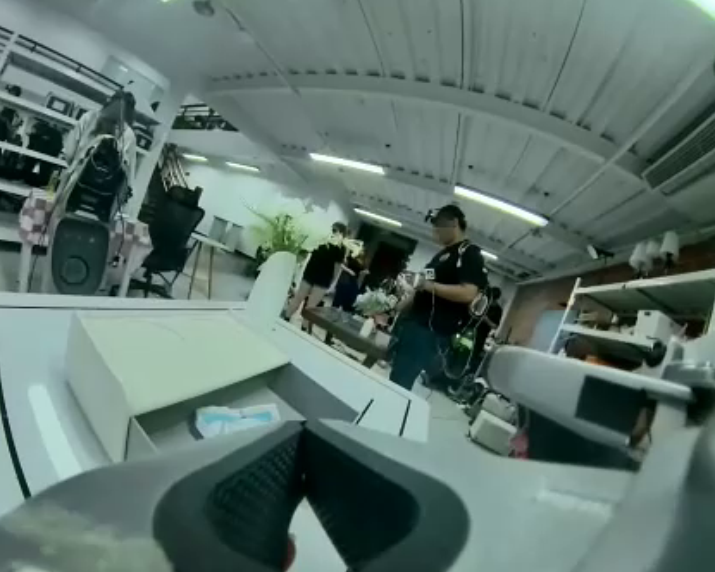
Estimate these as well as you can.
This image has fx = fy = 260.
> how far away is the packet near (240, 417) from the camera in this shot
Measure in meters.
Looks like 0.236 m.
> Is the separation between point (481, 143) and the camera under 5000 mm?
yes
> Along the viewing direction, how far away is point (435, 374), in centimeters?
Point (435, 374) sits about 343.2 cm away.
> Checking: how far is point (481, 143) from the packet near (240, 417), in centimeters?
331.5 cm or so.
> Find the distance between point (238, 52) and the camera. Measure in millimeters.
It's 2155 mm away.
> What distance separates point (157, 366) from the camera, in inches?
I'd estimate 7.3 in.
